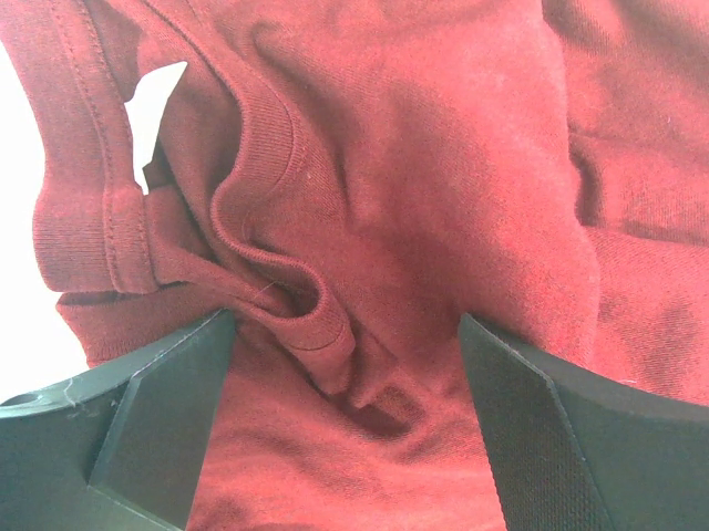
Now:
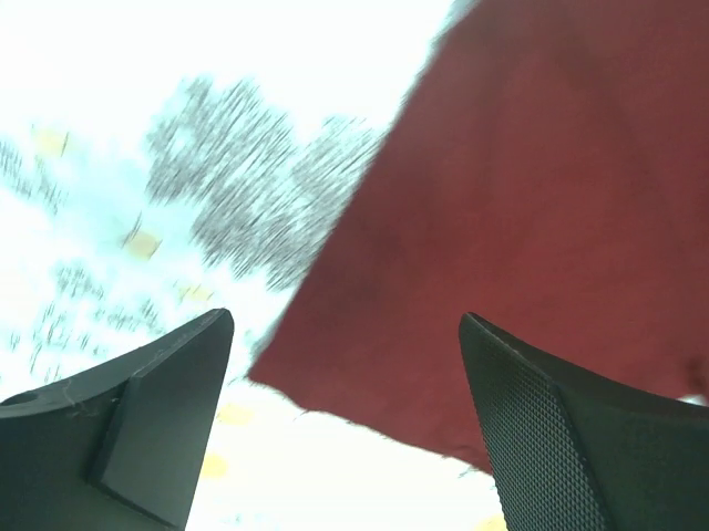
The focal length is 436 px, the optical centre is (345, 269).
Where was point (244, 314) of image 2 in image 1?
out of view
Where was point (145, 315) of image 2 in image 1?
out of view
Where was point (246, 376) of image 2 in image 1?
out of view
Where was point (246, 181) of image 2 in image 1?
out of view
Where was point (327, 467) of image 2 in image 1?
out of view
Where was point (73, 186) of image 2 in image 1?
out of view
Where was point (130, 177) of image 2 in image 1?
out of view
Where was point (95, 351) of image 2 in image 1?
out of view
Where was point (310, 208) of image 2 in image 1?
out of view
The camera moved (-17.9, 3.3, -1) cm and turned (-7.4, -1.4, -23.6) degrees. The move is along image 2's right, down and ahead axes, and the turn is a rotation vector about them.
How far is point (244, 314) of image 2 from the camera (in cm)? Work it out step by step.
In image 1: out of view, so can't triangulate
Depth by eye ≈ 18.4 cm
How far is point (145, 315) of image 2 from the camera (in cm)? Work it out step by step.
In image 1: out of view, so can't triangulate
Depth by eye ≈ 18.2 cm
